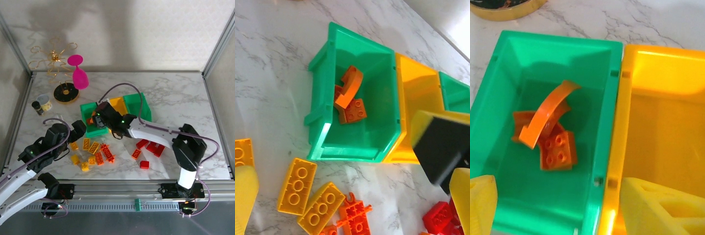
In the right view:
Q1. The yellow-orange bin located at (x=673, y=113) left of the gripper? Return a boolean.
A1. False

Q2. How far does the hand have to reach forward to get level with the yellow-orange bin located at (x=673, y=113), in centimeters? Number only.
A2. 14.7

